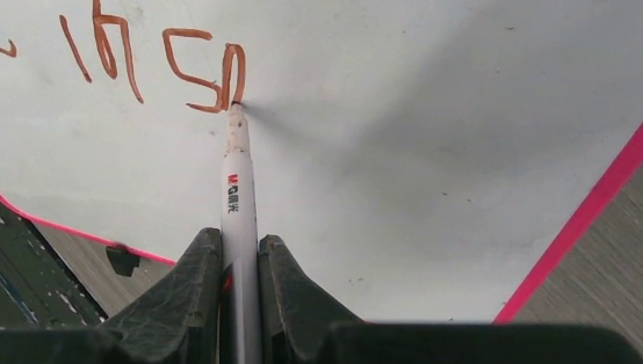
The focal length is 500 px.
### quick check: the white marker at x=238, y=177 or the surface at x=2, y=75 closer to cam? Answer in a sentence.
The white marker at x=238, y=177 is nearer.

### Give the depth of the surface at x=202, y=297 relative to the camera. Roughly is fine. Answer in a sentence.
That's 9 cm.

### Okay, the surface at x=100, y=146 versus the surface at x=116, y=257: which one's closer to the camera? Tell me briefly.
The surface at x=100, y=146, by the look of it.

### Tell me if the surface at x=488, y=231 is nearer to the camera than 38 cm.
Yes.

